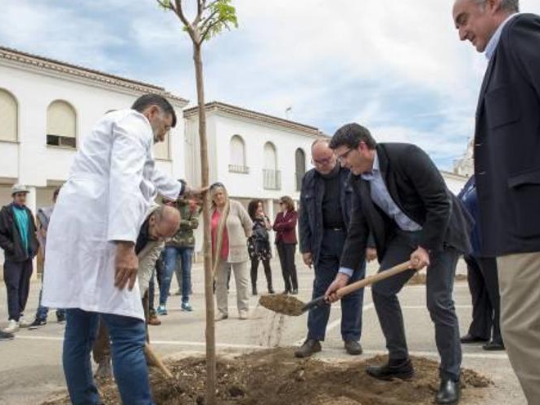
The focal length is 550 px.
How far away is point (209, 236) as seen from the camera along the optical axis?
11.3ft

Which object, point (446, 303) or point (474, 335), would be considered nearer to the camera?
point (446, 303)

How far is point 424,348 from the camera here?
209 inches

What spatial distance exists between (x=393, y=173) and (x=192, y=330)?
4068 mm

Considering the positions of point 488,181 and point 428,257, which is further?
point 428,257

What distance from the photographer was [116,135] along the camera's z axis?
10.00ft

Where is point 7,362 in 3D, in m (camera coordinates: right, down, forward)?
(-2.57, 1.57, 5.55)

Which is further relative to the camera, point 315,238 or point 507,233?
point 315,238

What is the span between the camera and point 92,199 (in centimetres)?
302

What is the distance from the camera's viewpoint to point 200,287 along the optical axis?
45.8 feet

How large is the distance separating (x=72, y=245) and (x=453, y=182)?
57890mm

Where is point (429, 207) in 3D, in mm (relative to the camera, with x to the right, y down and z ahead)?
(1081, 33, 3710)

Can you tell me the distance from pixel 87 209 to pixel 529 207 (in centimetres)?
218

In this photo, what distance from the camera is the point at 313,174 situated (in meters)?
5.72

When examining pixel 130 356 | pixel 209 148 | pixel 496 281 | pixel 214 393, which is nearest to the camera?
pixel 130 356

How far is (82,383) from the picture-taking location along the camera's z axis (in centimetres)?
323

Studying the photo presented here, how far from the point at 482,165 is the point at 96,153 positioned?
2.02 meters

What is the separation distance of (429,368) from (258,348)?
5.62 feet

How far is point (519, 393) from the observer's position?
3670mm

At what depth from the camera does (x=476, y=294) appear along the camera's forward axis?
5.72 m

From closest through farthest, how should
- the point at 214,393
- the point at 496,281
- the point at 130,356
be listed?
the point at 130,356 → the point at 214,393 → the point at 496,281

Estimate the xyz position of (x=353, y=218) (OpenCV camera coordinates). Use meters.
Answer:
(0.66, 0.12, 4.37)

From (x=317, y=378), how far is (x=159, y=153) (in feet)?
80.6
